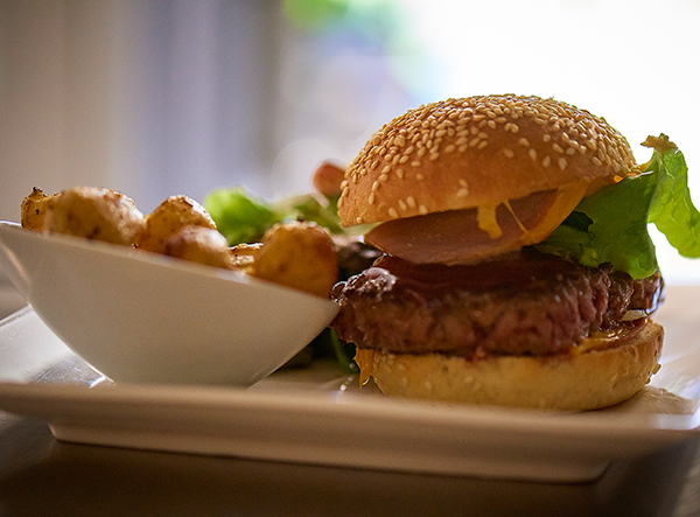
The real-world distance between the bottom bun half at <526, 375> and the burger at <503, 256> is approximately 2 inches.
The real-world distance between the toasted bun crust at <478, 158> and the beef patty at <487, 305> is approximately 2 inches.
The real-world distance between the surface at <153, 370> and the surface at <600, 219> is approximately 6 inches.
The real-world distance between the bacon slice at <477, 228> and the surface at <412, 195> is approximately 1 inch.
